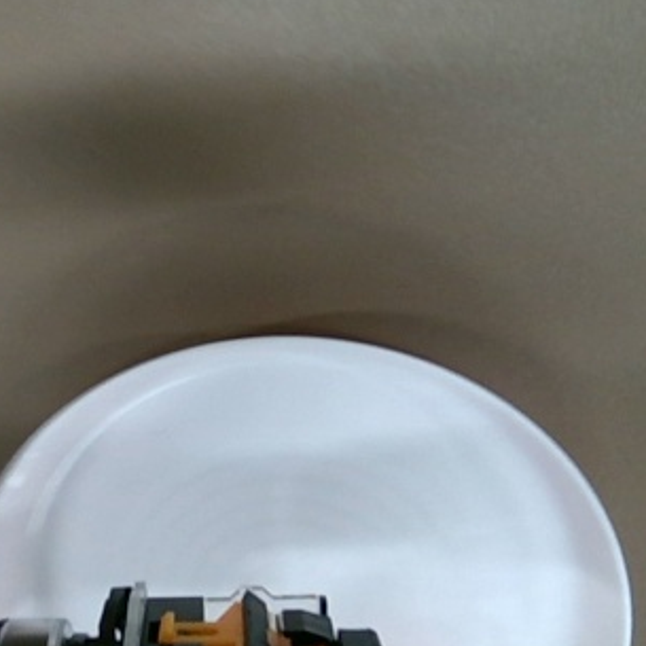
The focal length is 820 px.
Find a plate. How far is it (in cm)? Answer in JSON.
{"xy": [356, 475], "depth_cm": 22.4}
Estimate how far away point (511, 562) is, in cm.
22.9
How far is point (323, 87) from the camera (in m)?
0.197
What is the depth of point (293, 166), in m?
0.204
